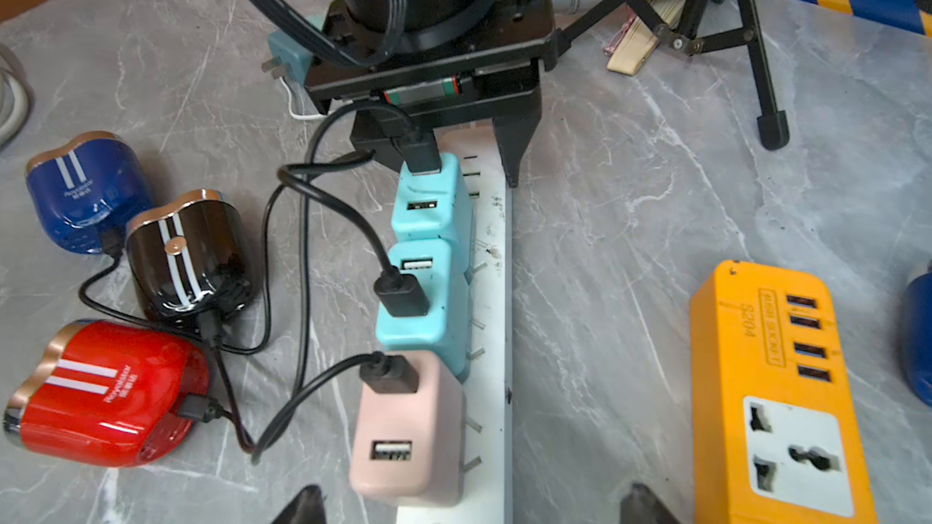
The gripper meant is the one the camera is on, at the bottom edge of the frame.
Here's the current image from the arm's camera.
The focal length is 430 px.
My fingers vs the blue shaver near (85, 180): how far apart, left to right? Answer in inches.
Left: 8.8 in
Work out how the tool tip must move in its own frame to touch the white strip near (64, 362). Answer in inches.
Left: 6.8 in, down: 1.1 in, forward: 3.2 in
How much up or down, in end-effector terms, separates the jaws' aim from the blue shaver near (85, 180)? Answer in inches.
Up: 0.6 in
